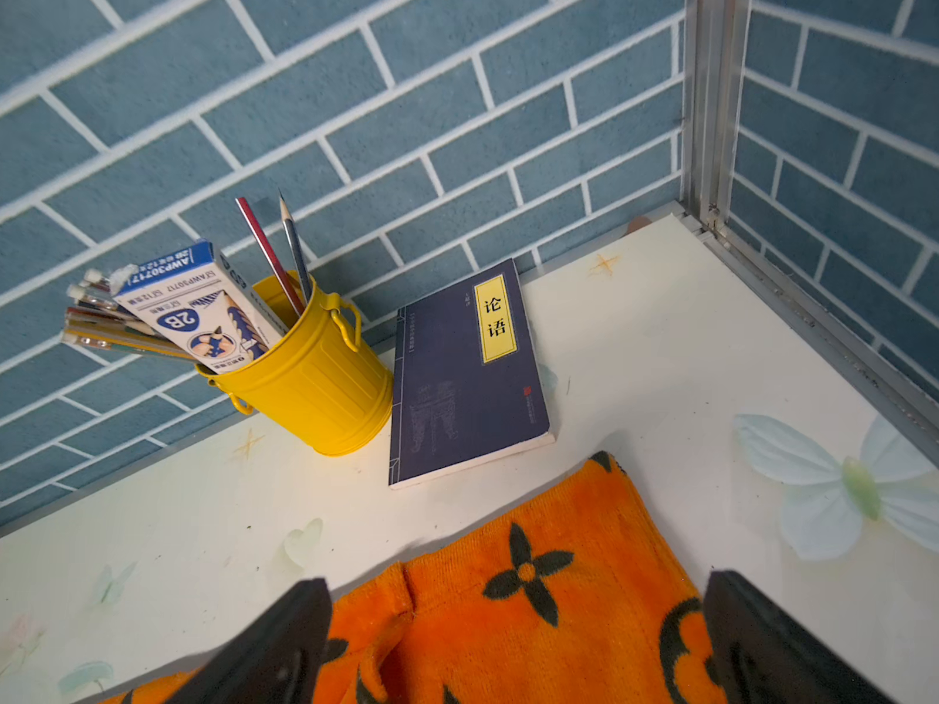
You're trying to reach the yellow bucket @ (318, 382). Move left or right?
1. right
2. left
=> 2. left
You're trying to reach the dark blue book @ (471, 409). Move left or right?
1. left
2. right
=> 1. left
how far is the yellow bucket in front of gripper along the direction its pointing
1. 116 mm
2. 191 mm
3. 70 mm
4. 315 mm
=> 2. 191 mm
Along the approach vector, what's the offset from the TCP to the dark blue book?
1. 314 mm
2. 203 mm
3. 749 mm
4. 485 mm
=> 2. 203 mm
